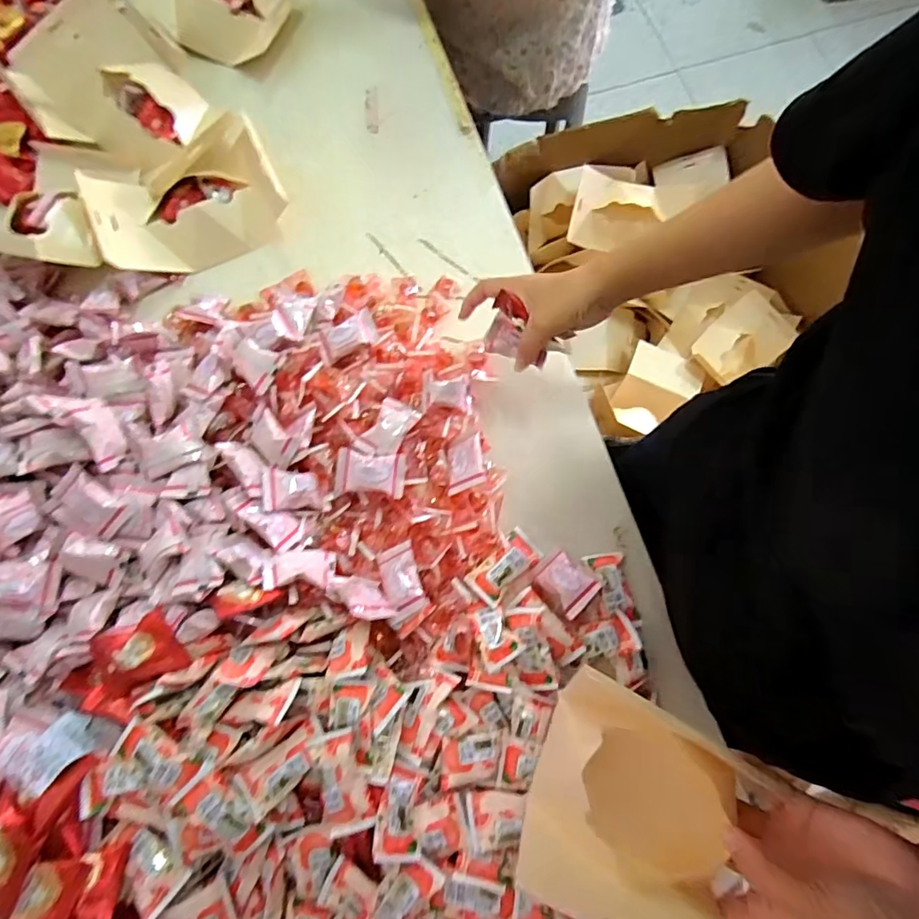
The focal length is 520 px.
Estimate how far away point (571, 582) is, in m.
0.476
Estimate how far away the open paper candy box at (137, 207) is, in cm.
58.9
